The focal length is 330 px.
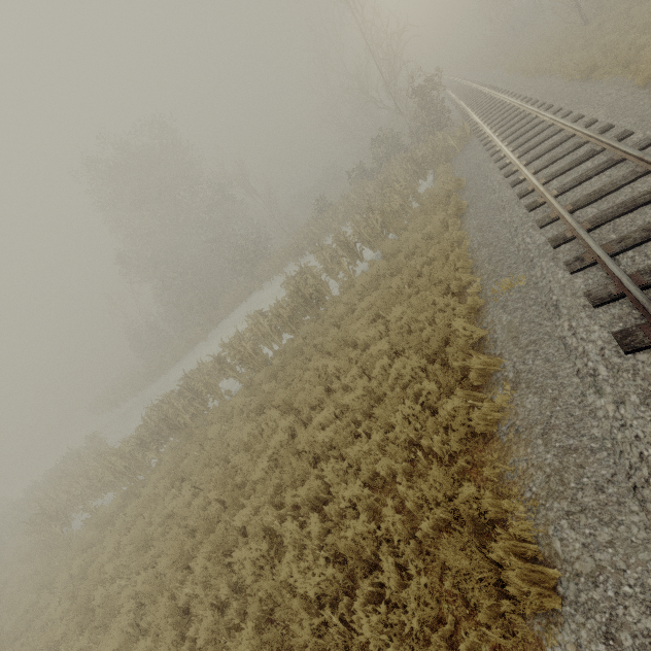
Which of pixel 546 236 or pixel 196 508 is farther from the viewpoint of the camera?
pixel 196 508

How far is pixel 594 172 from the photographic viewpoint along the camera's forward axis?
291 inches

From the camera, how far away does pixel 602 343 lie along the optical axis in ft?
14.8

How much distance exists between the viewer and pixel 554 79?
1531 centimetres

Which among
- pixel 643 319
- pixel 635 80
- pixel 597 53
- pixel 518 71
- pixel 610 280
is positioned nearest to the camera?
pixel 643 319

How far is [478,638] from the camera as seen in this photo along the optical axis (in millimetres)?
3686

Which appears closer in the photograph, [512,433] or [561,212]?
[512,433]

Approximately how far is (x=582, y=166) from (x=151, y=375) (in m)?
35.0

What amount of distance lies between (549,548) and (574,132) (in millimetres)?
10956

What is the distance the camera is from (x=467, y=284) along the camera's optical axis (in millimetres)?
8400

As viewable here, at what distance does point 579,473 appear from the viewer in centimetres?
376

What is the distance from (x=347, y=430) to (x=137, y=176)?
3242 centimetres

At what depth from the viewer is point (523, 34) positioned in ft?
107

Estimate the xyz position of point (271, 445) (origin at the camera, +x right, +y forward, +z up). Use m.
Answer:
(-1.42, 8.63, -3.14)

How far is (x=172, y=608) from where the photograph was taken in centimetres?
690

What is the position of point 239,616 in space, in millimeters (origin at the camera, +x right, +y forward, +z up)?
(-1556, 5979, -5258)

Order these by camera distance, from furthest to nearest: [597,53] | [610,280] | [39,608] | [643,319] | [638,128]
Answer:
[597,53]
[39,608]
[638,128]
[610,280]
[643,319]

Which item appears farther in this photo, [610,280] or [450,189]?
[450,189]

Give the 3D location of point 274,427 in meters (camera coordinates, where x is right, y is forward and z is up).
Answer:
(-1.52, 9.82, -3.05)

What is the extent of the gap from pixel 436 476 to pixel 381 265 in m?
9.35

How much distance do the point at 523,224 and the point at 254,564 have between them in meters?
9.61
